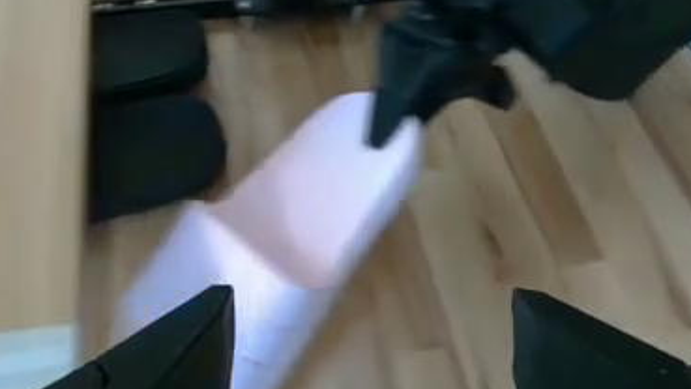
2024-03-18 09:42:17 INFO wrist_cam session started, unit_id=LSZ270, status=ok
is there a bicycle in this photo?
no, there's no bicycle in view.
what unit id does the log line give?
it's LSZ270
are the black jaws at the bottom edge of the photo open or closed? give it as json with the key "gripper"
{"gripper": "open"}
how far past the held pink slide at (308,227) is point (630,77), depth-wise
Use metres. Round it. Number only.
0.16
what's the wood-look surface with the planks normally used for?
it's normally used as flooring to walk on.
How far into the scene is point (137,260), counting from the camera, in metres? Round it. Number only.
0.43
